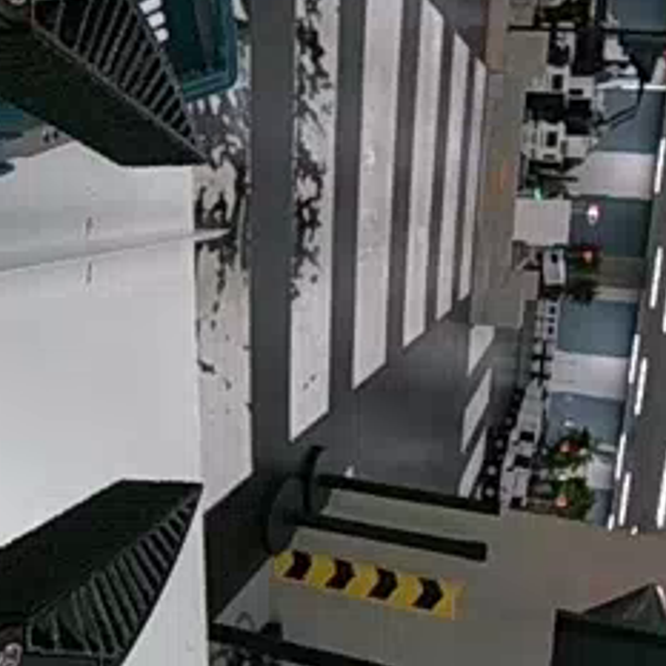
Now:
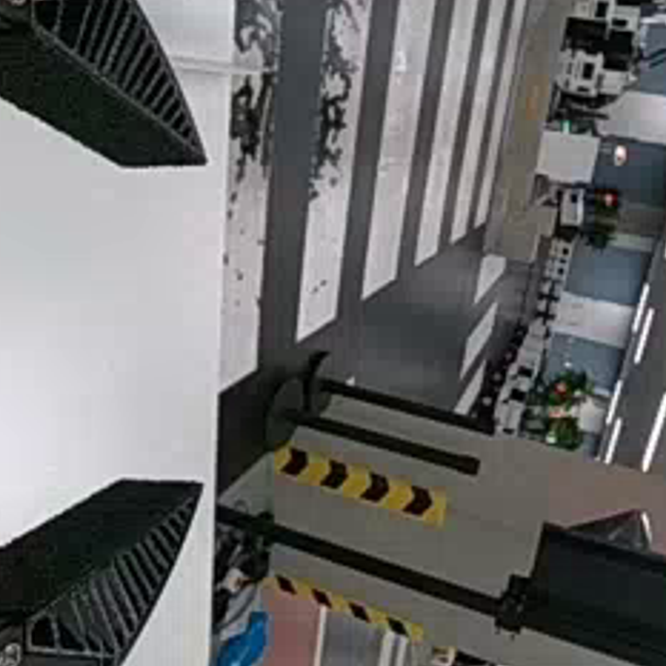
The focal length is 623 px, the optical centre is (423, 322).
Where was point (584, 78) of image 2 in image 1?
[549, 146]
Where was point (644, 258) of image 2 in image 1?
[631, 309]
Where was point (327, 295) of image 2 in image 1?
[317, 390]
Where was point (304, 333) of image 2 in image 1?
[297, 430]
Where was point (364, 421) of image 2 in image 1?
[366, 513]
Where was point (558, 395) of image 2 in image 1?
[563, 456]
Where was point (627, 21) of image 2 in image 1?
[583, 90]
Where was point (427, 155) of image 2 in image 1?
[404, 239]
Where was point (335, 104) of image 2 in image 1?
[309, 205]
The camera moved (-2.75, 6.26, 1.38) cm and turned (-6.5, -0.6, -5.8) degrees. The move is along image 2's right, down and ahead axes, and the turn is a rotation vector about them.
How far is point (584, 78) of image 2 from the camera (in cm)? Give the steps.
Same point in image 1: (549, 146)
Lens distortion: small
With the camera's turn undone = (549, 146) rotated by (6.5, 0.6, 5.8) degrees = (582, 81)
Shift in y = 81 − 78 = 3 px, too small to triangulate
Depth ≈ 842.0 cm
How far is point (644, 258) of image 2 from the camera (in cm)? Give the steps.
Same point in image 1: (631, 309)
Lens distortion: small
With the camera's turn undone = (631, 309) rotated by (6.5, 0.6, 5.8) degrees = (644, 260)
Shift in y = 260 − 258 = 2 px, too small to triangulate
Depth ≈ 1400.9 cm
